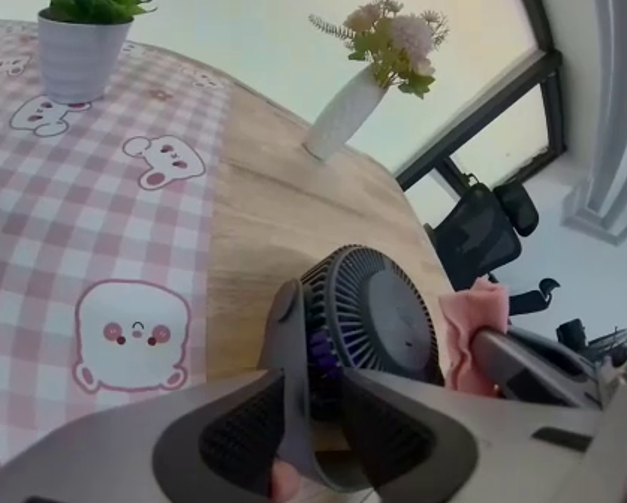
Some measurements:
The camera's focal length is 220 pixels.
- measured depth of the cloth at (476, 325) (mm): 143
- the grille at (358, 325) depth estimate (mm): 139
- the spot at (434, 129) distance to camera (mm): 1041
- farther from camera (the spot at (192, 66) vs the spot at (252, 397)): spot at (192, 66)
- farther from lens, the spot at (129, 310) or the spot at (247, 367): spot at (247, 367)
